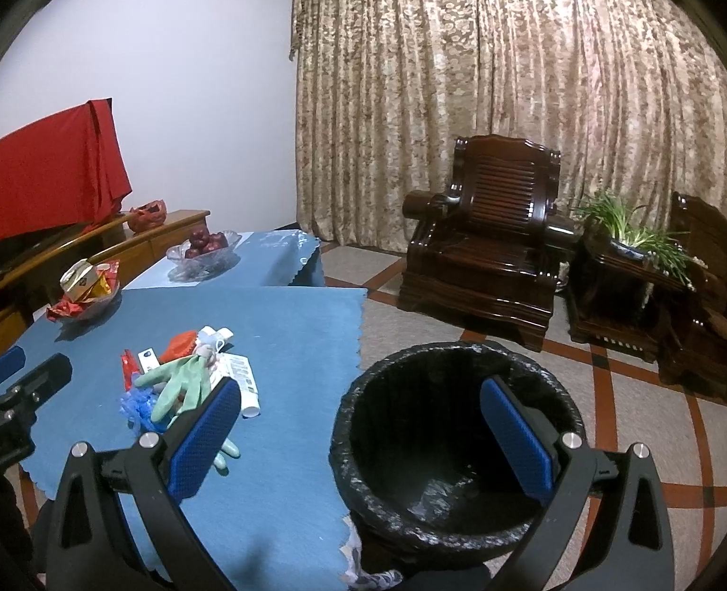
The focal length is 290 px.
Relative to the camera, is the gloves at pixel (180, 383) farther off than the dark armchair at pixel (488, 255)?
no

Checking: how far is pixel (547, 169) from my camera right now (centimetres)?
approximately 137.8 cm

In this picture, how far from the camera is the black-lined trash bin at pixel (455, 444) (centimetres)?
approximately 49.0 cm

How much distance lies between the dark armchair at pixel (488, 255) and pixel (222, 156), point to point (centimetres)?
approximately 201.1 cm

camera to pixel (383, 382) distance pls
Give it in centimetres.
approximately 42.0 cm

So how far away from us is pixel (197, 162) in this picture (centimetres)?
approximately 171.5 cm

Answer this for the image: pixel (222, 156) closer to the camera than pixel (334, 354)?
no

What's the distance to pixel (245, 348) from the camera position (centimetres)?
approximately 51.1 cm

